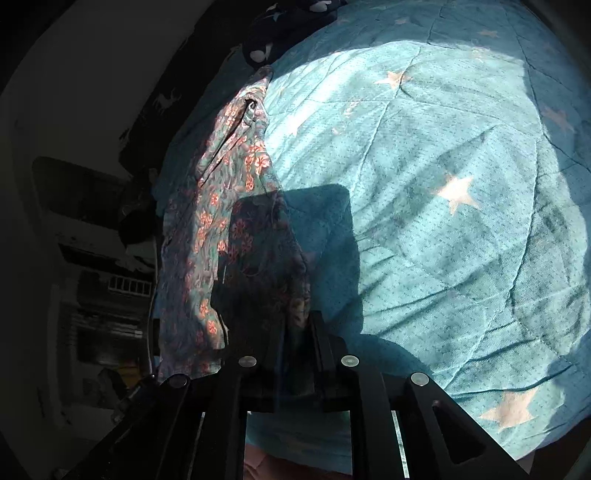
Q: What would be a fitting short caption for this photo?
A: Robot gripper above a bed
Q: Depth of the spot at pixel (240, 307) from the viewer?
A: 175 mm
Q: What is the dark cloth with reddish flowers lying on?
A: It is lying on the light blue star-patterned quilt.
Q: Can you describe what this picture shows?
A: A black gripper reaches over a light blue quilt with a star pattern, where a dark floral cloth lies in a patch of bright light.
Q: In three-dimensional space, how far apart are the spot at pixel (355, 93) and the spot at pixel (337, 307)?
A: 160 mm
